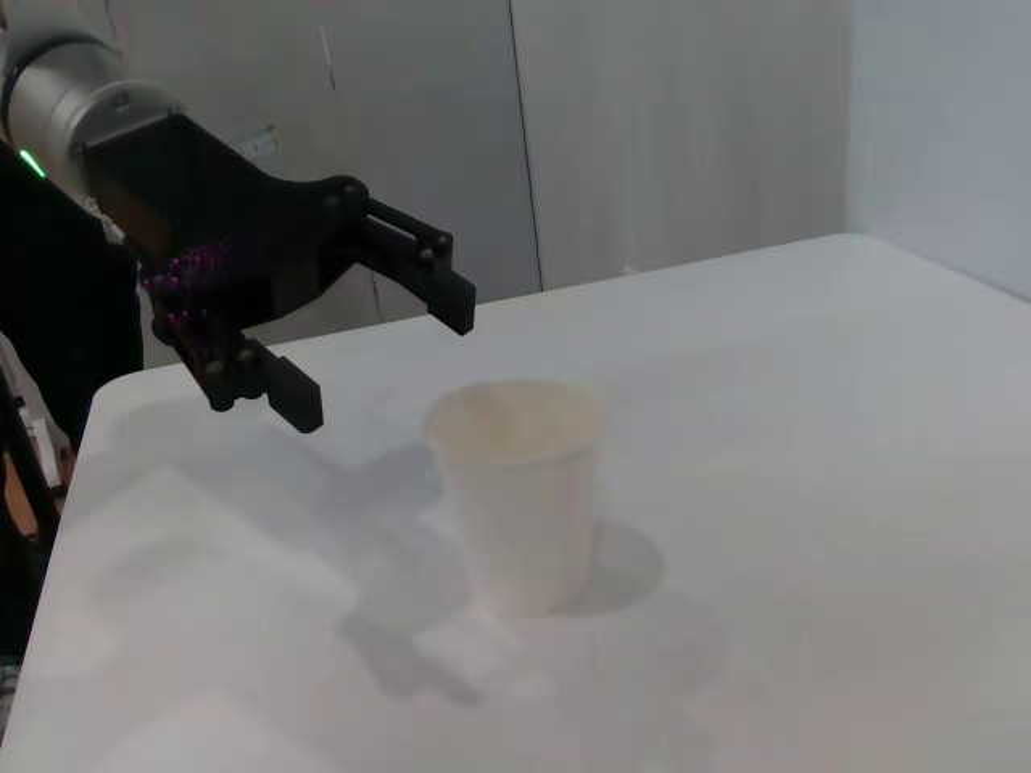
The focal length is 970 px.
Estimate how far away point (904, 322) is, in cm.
66.1
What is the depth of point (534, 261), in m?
1.840
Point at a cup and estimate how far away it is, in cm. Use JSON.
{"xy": [519, 485], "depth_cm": 37.5}
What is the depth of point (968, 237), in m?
0.708
